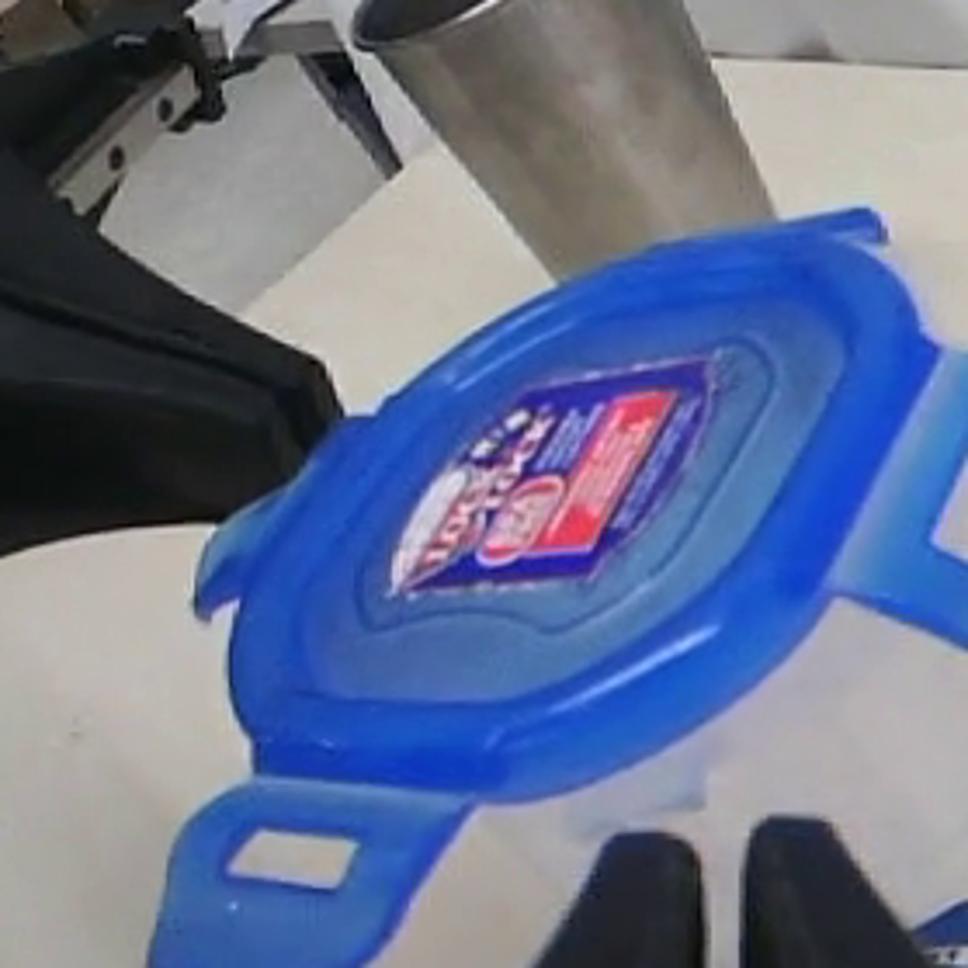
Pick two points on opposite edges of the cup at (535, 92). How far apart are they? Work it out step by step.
Physical span ~ 7.9 cm
Edge pixels: (440, 133), (692, 26)
Span in pixels = sqrt((692 - 440)**2 + (133 - 26)**2) = 274 px
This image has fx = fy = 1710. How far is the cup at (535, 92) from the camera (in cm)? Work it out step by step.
Distance = focal length * physical span / span in pixels = 1710 * 7.9 / 274 = 49.3 cm
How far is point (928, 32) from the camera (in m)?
0.638
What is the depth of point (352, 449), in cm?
23.1
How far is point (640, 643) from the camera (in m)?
0.170
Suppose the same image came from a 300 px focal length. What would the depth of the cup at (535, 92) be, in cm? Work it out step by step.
Distance = focal length * physical span / span in pixels = 300 * 7.9 / 274 = 8.6 cm
